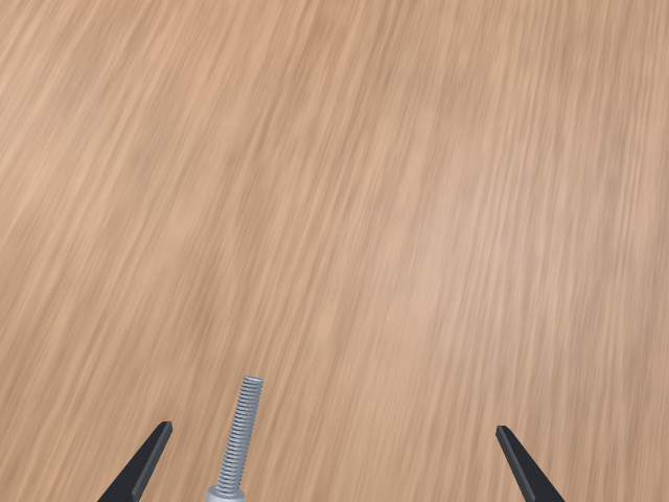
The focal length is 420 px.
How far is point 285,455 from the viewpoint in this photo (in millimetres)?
190

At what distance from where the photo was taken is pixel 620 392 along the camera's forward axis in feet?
0.729

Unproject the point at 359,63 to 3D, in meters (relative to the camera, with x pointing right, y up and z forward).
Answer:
(0.014, 0.106, 0.237)

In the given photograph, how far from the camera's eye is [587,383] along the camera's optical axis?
22.0cm

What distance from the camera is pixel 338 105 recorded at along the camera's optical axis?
22.9cm

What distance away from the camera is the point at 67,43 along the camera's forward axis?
212 mm

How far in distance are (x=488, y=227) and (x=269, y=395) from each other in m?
0.144

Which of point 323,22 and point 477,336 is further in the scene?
point 323,22

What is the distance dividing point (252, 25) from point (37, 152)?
0.416 ft

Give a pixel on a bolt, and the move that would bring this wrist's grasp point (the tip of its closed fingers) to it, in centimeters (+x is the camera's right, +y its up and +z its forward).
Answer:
[237, 445], offset (-4.1, -2.3, 3.7)

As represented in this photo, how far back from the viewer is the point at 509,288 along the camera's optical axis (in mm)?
224

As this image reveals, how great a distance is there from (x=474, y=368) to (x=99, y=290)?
0.183 meters

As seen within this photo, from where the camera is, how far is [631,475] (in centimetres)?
21.4

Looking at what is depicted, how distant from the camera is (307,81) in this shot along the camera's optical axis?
0.229 metres

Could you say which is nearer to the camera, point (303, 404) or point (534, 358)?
point (303, 404)

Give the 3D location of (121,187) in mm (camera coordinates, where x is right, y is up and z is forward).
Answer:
(-102, 30, 202)

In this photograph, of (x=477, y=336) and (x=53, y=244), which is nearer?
(x=53, y=244)

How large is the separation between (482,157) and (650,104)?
126 millimetres
